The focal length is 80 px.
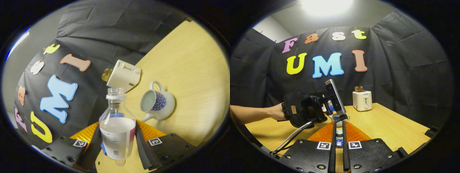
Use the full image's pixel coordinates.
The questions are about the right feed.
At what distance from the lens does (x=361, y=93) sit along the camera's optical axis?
562 mm

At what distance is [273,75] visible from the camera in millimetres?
715

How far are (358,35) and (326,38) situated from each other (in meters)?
0.454

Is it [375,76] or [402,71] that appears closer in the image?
[402,71]

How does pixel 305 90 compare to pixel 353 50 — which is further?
pixel 353 50

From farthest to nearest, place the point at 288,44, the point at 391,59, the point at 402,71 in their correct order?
the point at 288,44, the point at 391,59, the point at 402,71

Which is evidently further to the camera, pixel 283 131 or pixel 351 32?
pixel 351 32

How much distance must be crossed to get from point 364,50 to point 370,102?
719 millimetres

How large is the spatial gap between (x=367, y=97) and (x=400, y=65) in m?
0.547

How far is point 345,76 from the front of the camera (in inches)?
31.88

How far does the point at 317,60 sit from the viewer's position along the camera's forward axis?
81.4cm

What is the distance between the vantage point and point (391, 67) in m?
0.717

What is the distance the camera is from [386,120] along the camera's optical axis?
344 mm

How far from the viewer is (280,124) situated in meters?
0.294

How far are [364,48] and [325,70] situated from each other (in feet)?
1.961

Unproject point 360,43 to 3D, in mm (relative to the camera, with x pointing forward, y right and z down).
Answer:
(869, 213, -642)

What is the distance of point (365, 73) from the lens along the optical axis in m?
0.836

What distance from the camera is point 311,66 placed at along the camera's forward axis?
2.623 ft

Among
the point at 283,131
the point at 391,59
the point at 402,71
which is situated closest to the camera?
the point at 283,131

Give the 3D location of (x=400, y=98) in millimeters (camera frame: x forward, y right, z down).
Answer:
(623, 558, 123)

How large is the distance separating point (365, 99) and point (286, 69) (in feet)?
3.225

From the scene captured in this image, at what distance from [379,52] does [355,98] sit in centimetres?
71.3

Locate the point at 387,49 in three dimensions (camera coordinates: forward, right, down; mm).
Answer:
(745, 530, -509)
